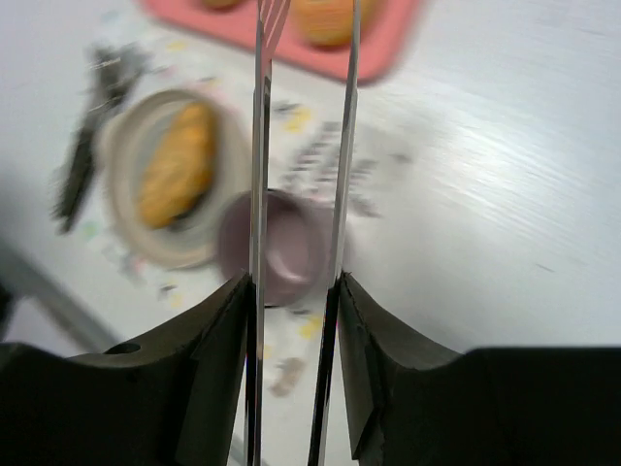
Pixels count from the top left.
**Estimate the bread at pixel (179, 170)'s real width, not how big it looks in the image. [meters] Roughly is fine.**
0.06 m wide.

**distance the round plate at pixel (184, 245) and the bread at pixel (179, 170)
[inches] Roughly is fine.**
Approximately 4 in.

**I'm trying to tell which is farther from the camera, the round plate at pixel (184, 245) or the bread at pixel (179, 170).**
The round plate is farther.

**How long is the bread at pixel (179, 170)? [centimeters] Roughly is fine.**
About 13 cm, I think.

